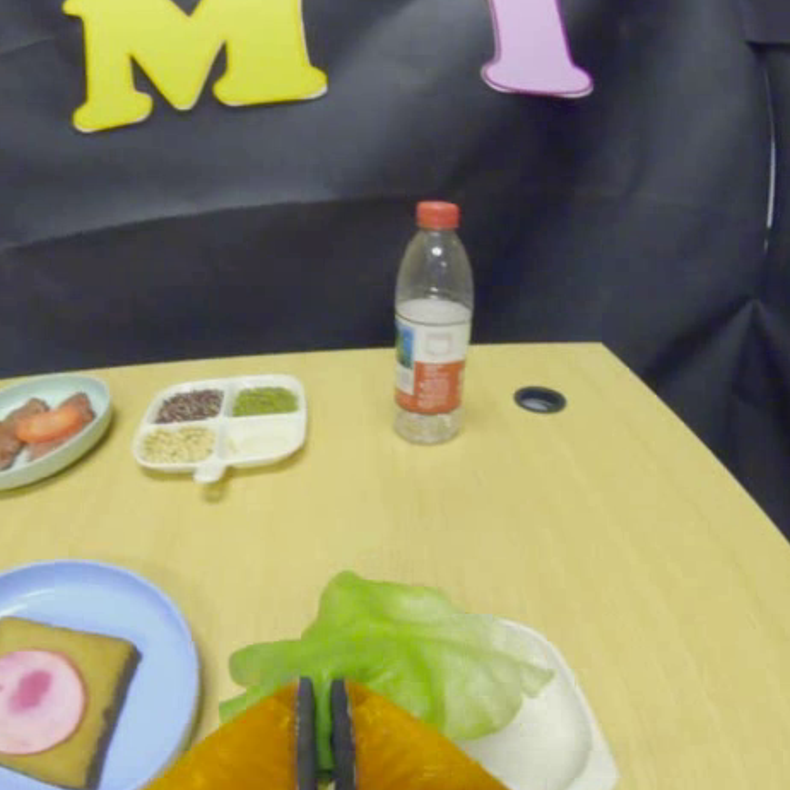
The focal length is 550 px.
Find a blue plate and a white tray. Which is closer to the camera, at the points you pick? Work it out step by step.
Blue plate: pixel (89, 595), depth ~ 33.4 cm
White tray: pixel (255, 438), depth ~ 49.9 cm
Compare the depths: 33.4 < 49.9
Answer: blue plate
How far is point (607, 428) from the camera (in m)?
0.510
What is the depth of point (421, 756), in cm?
9.9
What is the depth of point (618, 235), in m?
0.713
